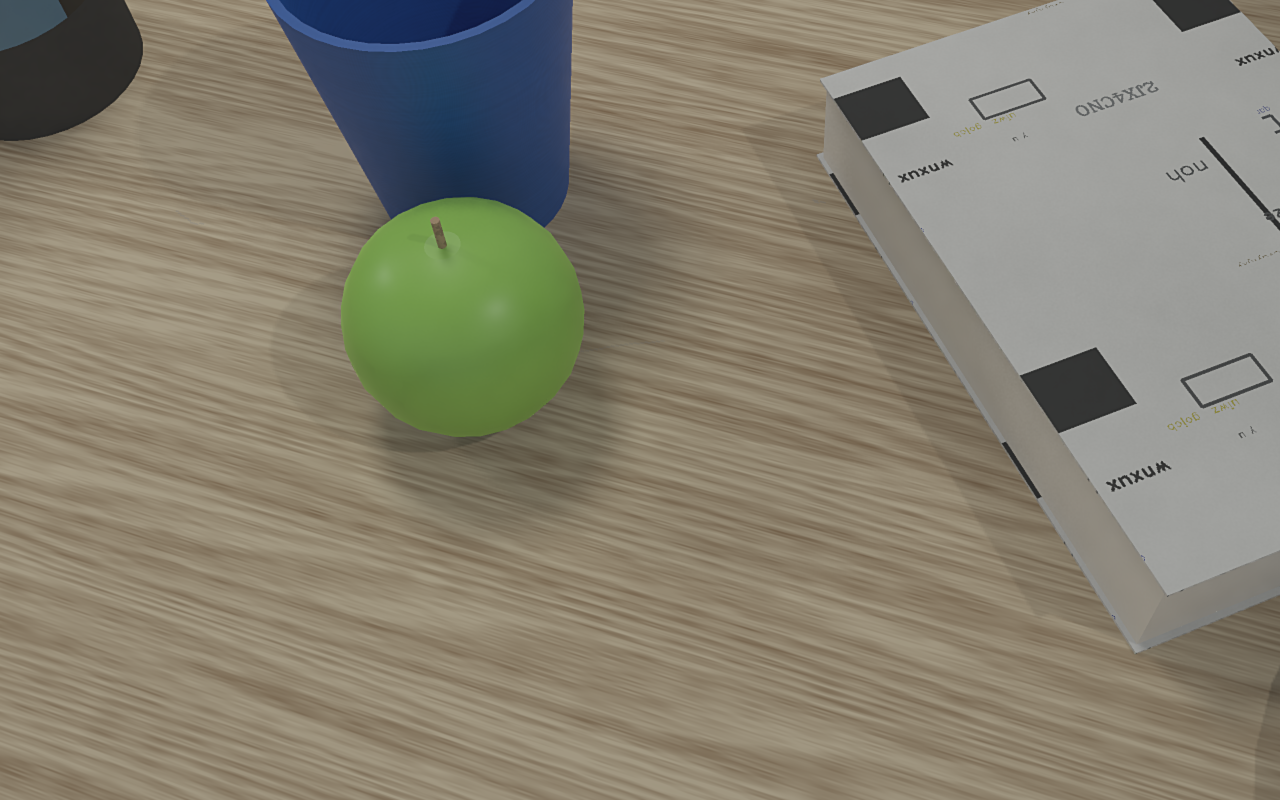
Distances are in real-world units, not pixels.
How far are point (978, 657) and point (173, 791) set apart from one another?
0.698 feet

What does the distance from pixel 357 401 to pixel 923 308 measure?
0.176 meters

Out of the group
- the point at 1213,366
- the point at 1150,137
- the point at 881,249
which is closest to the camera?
the point at 1213,366

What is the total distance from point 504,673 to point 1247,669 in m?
0.193

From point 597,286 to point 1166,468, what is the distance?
0.182 metres

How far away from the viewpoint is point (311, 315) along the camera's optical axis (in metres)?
0.443

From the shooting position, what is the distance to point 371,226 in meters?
0.463

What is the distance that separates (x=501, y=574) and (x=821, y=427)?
0.103m

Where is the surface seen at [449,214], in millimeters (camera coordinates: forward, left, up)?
(379, 52, 51)

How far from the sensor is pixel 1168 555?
33.5 cm

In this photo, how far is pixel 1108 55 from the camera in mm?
432

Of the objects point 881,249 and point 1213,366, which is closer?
point 1213,366

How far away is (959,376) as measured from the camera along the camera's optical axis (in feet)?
1.345

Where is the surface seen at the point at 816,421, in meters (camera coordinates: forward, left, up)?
(0.406, -0.052, -0.006)

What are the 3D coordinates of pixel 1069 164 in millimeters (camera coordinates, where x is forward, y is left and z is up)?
(408, -127, 70)

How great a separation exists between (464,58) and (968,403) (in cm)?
17.5

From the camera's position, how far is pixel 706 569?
382 mm

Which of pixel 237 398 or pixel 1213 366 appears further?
pixel 237 398

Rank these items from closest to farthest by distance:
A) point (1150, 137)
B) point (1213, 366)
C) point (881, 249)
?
point (1213, 366) → point (1150, 137) → point (881, 249)

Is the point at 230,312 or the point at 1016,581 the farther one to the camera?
the point at 230,312

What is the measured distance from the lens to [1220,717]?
0.348m

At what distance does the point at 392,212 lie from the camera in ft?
1.462

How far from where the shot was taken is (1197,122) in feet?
1.356
